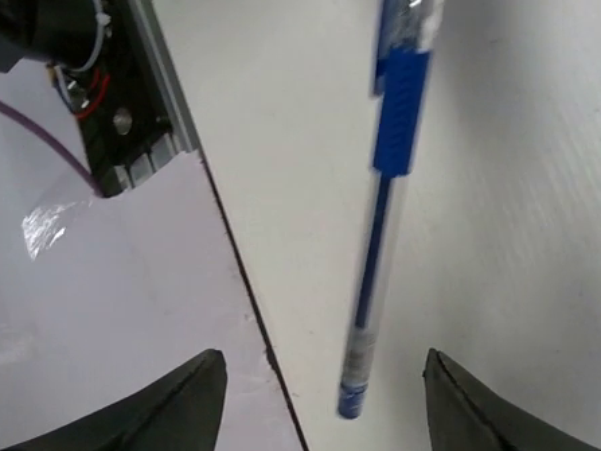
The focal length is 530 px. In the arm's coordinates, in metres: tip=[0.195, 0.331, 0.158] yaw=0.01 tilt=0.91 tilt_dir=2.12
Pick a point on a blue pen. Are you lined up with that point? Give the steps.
Blue pen: pixel (410, 12)
Going straight down, the gripper lands at: (349, 354)
Offset right in the picture ≈ 0.031 m
Offset up in the picture ≈ 0.084 m
Picture right, in the arm's axes = (cos(yaw), sin(yaw)) = (cos(0.01), sin(0.01)) = (1.000, 0.010)
Picture up, in the arm's axes = (-sin(yaw), cos(yaw)) = (-0.010, 1.000)
Move = offset right × picture right + offset up × picture up = 0.031 × (1.000, 0.010) + 0.084 × (-0.010, 1.000) = (0.030, 0.084) m
Goal = tip + move = (0.195, 0.331) + (0.030, 0.084) = (0.225, 0.415) m
Distance to move = √(0.030² + 0.084²) = 0.089 m
Lined up (within 0.02 m)? 0.089 ≥ 0.02, so no
